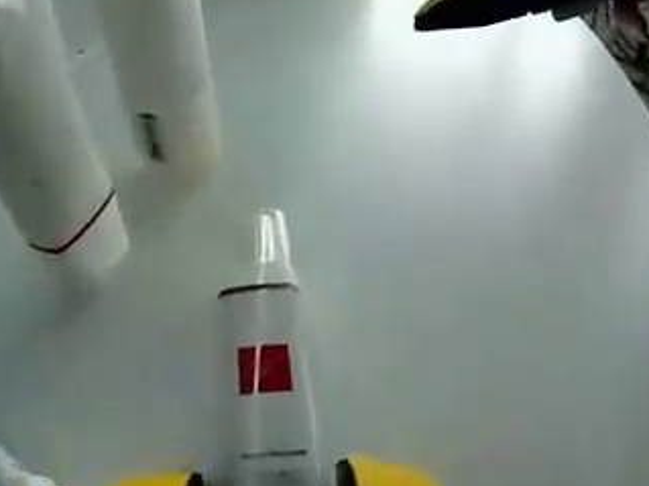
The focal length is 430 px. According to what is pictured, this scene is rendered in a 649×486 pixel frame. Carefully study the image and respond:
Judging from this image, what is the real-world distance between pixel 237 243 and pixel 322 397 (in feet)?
0.264

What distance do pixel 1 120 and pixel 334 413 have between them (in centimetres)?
14.4

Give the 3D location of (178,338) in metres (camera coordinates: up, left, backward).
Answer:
(-0.036, 0.055, -0.153)

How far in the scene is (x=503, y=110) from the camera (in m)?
0.295

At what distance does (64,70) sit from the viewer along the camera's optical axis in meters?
0.119

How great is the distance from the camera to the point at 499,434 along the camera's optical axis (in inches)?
5.27

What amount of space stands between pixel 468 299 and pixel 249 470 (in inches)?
4.52

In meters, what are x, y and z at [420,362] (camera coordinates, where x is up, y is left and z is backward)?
(-0.044, -0.036, -0.153)

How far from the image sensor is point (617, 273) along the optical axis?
190mm

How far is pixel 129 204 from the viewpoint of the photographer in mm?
203

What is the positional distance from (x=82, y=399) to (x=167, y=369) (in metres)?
0.035

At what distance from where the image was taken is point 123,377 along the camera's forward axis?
13.9cm

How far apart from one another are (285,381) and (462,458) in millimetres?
69

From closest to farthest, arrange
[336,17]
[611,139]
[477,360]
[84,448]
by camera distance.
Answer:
[84,448], [477,360], [611,139], [336,17]

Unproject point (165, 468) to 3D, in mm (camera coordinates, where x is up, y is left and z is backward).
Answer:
(-73, 49, -118)

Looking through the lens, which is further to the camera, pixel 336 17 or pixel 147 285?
pixel 336 17

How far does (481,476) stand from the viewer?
123mm

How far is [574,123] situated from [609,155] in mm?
43

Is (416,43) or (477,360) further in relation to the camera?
(416,43)

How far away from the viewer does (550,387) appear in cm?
14.7

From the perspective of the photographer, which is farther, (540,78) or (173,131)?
(540,78)

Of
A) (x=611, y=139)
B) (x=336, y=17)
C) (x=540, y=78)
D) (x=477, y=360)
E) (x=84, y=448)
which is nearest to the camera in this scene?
(x=84, y=448)

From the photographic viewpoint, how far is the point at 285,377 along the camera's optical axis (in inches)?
4.63
